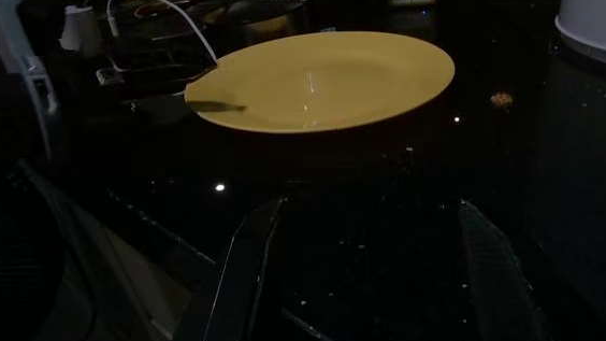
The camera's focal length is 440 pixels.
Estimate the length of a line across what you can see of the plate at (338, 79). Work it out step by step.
Physical size ≈ 20.1 cm
Endpoints: (185, 97), (454, 67)
Size in the image = √((454 − 185)² + (97 − 67)²) = 271 px
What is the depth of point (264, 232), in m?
0.088
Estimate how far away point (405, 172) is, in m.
0.245
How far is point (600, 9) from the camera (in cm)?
35.3
